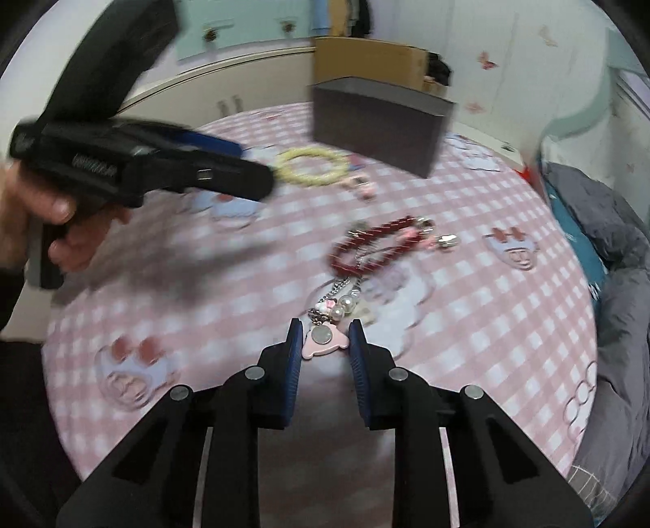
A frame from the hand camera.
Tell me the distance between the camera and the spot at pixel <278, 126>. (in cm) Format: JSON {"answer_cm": 29.3}
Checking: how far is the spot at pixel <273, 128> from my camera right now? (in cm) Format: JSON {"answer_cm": 29.1}
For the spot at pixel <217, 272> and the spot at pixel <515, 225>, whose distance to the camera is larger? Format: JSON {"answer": "spot at pixel <515, 225>"}
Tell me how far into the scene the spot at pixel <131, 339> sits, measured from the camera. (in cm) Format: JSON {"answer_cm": 11.8}
